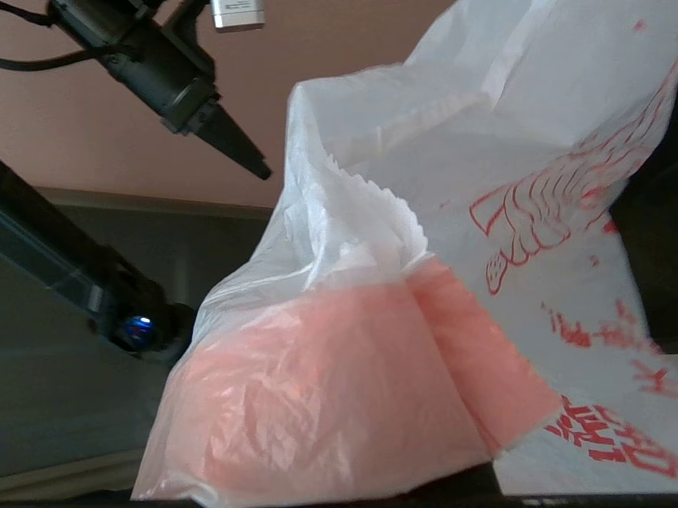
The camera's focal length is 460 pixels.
- Distance of point (232, 232) from the lens? Measure in mm. Just the number.
= 835
- Distance of point (191, 78) from the lens? Measure in mm. Just the number.
= 372
- Distance of point (99, 33) from the lens? Measure in mm. Just the number.
= 344
- Distance of point (184, 46) from the lens? Measure in mm. Just the number.
= 373
- Distance of point (128, 56) from the lens? Measure in mm. Just the number.
= 353
- Distance of point (191, 127) from the lens? Measure in mm. Just the number.
= 382
